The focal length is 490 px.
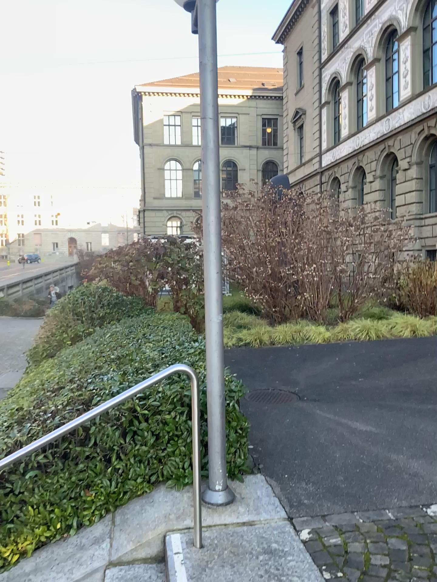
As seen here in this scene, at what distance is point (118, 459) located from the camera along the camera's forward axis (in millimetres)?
3457

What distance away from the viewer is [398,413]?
4.67 m

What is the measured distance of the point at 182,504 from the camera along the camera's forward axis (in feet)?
9.78

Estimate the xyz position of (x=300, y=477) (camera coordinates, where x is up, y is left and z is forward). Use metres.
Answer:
(-1.32, -0.57, 3.35)

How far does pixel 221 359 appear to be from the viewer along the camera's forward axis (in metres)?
3.05

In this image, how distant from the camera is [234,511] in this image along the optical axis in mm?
2900

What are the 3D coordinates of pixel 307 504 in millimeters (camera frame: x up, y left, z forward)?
(-1336, -544, 2959)

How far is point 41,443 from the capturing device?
2441 millimetres

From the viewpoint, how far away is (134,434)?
3.48 metres

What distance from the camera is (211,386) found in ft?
9.91

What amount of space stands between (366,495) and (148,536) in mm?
1355

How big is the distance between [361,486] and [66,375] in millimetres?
2831

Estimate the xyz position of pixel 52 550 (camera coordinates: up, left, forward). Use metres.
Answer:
(-1.68, 1.04, 3.08)

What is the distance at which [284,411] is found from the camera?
4.91 m

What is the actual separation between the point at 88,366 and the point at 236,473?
1955 mm

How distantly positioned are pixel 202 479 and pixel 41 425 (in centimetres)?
132
